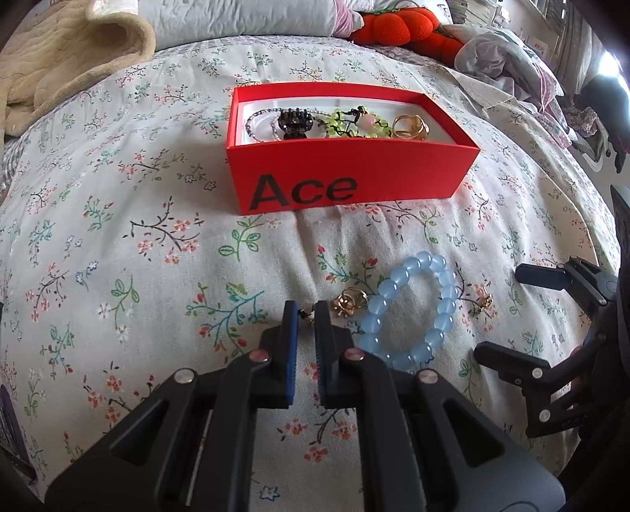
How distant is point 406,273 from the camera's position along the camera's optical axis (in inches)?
5.28

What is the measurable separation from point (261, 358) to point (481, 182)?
10.88 inches

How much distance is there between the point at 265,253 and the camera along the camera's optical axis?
14.7cm

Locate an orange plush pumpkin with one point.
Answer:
[397, 27]

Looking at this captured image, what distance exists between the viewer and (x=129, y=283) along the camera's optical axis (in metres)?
0.121

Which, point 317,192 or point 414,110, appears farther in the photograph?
point 414,110

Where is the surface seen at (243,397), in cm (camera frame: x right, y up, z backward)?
(-1.8, -4.3, -5.9)

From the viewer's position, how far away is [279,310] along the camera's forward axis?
0.424 feet

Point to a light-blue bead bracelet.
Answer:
(409, 310)

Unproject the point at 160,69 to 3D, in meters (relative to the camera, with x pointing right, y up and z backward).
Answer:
(-0.246, 0.304, -0.272)

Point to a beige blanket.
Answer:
(59, 63)

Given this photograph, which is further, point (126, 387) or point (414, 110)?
point (414, 110)

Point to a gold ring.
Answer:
(348, 305)

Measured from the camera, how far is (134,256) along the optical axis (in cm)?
12.9

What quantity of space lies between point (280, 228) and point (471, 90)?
0.570 meters

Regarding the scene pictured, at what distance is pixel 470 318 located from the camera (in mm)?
127

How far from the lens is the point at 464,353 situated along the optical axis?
111 mm

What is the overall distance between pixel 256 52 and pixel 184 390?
0.464 meters

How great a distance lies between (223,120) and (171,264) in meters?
0.163

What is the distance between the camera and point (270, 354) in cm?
8.2

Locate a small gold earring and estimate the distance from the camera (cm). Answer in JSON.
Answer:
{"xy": [306, 314], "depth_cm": 12.9}

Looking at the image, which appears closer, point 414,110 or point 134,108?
point 414,110
